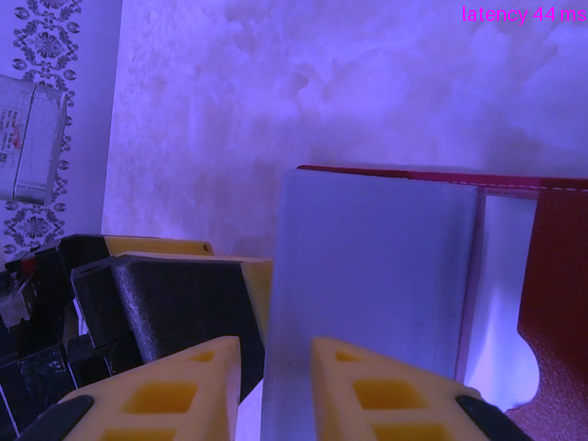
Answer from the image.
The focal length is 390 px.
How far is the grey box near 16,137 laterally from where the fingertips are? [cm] 9.0 to the left
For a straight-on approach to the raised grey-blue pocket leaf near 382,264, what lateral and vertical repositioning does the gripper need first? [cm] 2.6 to the right, 1.8 up
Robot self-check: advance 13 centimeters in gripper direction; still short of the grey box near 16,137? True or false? False.
